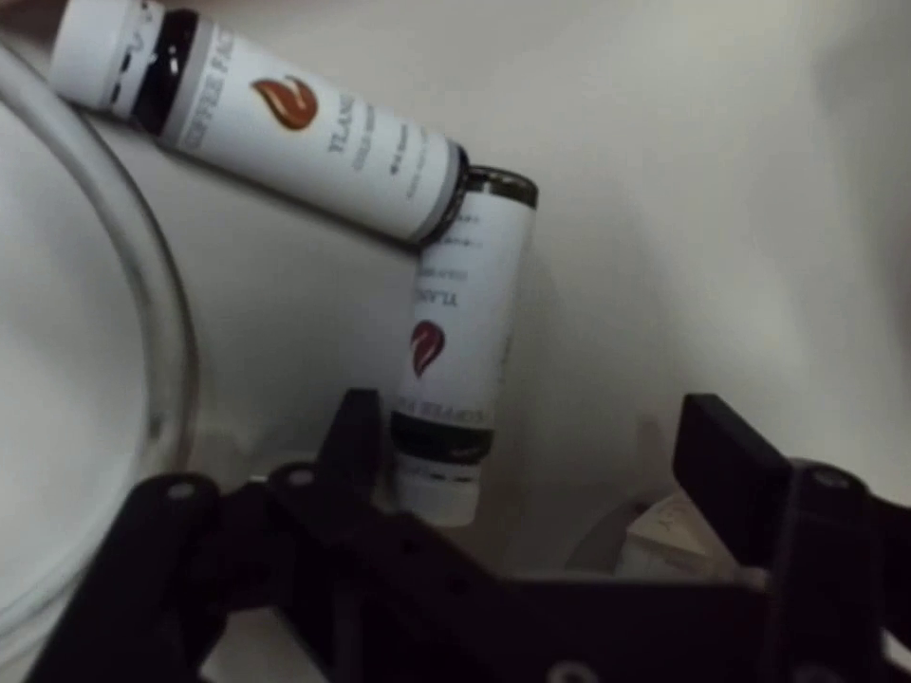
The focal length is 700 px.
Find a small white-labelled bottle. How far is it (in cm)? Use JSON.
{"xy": [157, 67], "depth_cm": 12.0}
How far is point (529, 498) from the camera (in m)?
0.191
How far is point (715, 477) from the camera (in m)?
0.152
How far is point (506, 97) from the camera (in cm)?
17.5
